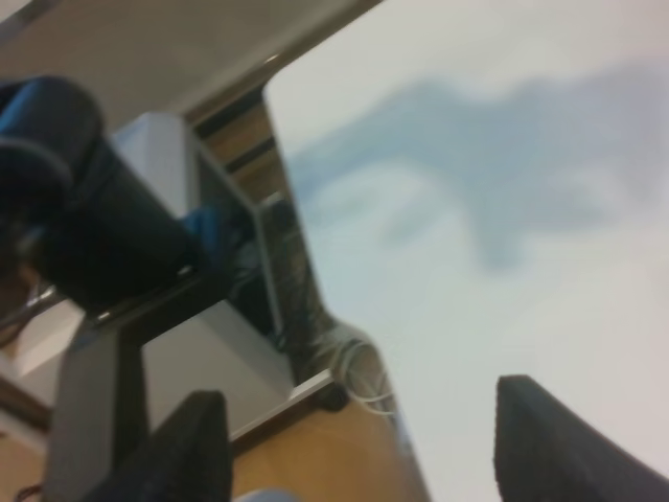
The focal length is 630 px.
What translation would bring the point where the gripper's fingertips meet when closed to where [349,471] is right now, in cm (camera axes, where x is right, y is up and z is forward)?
(2.5, -33.6, 95.5)

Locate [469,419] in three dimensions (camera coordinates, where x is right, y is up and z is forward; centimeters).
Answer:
(7.2, -8.6, 33.1)

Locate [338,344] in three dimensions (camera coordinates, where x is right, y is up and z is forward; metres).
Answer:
(0.012, -0.182, 1.281)

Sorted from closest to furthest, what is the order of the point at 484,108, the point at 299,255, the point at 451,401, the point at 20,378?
the point at 451,401, the point at 484,108, the point at 20,378, the point at 299,255

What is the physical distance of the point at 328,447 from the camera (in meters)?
1.129

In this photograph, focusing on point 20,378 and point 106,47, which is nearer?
point 20,378

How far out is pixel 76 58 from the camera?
1917 millimetres

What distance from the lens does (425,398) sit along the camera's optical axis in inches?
13.83

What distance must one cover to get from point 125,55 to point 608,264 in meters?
1.881

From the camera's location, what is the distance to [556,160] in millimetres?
429

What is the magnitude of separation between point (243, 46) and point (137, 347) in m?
1.728

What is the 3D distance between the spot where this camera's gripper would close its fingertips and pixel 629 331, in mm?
248

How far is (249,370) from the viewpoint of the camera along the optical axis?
43.26 inches

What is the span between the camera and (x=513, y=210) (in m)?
0.417

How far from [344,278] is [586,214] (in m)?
0.165

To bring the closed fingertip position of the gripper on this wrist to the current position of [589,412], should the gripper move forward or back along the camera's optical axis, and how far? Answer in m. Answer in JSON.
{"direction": "forward", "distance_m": 0.182}

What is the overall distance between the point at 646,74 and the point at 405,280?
0.223 meters

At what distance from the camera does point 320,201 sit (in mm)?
533

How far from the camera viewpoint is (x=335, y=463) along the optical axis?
3.604 feet

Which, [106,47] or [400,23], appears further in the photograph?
[106,47]

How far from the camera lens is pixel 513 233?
0.403m

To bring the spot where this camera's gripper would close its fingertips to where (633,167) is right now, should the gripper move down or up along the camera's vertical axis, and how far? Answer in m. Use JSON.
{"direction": "up", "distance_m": 0.084}

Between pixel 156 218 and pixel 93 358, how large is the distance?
110 millimetres

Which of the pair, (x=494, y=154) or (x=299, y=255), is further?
(x=299, y=255)

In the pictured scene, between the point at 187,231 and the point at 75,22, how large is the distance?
163.6 cm

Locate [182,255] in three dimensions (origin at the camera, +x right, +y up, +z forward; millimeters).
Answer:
(-114, 0, 480)

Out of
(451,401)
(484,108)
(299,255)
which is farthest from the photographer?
(299,255)
